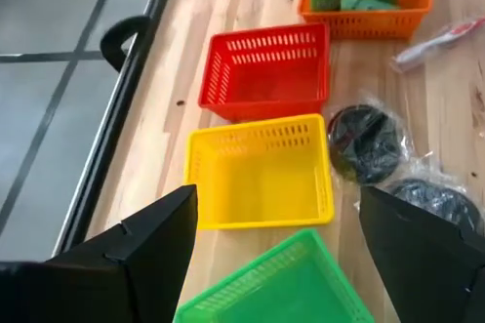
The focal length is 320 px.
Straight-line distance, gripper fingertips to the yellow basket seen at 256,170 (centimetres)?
27.2 cm
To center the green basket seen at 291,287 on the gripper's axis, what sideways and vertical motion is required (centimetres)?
3.0 cm right and 18.3 cm down
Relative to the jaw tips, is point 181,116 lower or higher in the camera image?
higher
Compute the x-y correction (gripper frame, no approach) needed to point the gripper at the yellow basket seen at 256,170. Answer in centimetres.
0.5 cm left and 9.7 cm down
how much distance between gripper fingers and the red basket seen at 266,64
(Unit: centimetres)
35.7 cm
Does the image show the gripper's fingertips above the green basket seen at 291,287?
yes
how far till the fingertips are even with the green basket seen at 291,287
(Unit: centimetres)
15.7 cm
